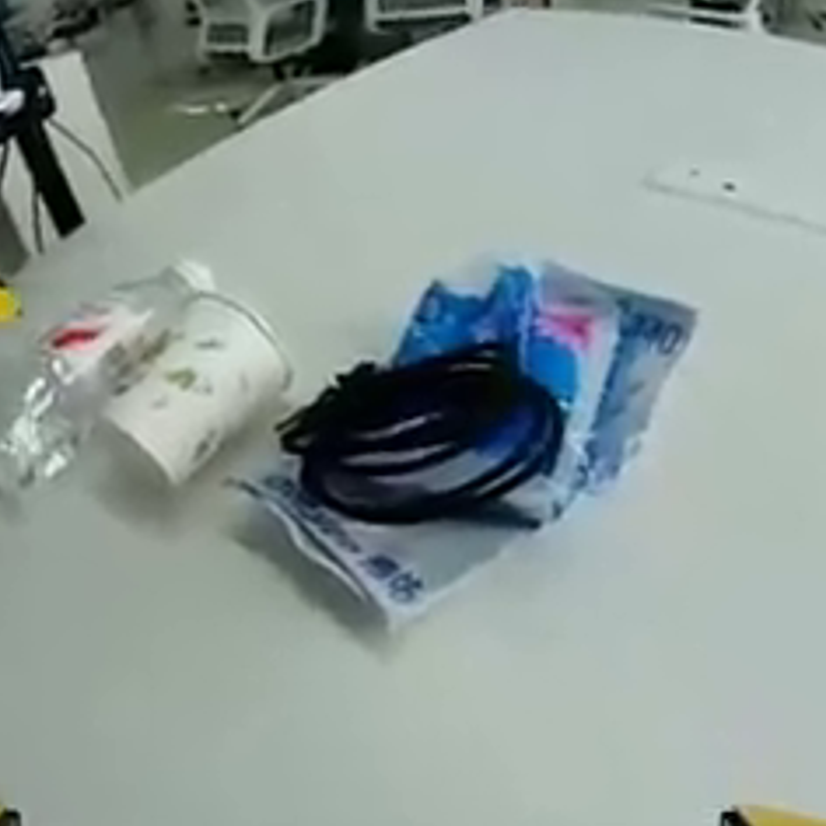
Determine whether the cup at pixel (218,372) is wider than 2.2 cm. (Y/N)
Y

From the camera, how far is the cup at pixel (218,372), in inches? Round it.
13 in.

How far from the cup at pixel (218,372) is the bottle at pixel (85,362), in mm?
The distance is about 87 mm.

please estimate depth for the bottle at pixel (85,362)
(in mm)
Around 364 mm.

